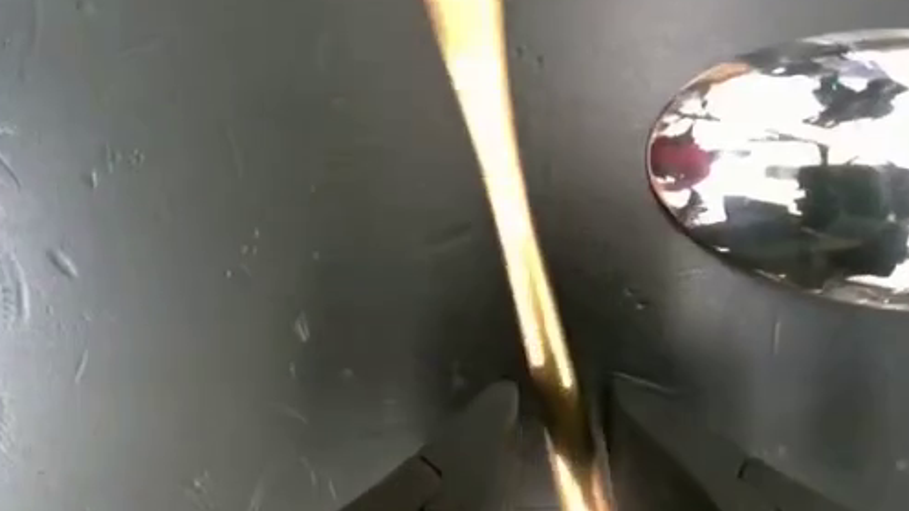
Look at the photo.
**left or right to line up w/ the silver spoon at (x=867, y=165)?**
For the silver spoon at (x=867, y=165), it's right.

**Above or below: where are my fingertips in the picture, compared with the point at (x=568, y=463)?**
In the picture, the fingertips are above the point at (x=568, y=463).

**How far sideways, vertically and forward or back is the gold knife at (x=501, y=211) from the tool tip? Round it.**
1 centimetre left, 3 centimetres up and 1 centimetre forward from the fingertips.

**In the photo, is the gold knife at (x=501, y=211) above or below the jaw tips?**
The gold knife at (x=501, y=211) appears above the jaw tips in the photo.

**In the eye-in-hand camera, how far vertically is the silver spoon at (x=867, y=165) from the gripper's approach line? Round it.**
The silver spoon at (x=867, y=165) is 4 centimetres up.

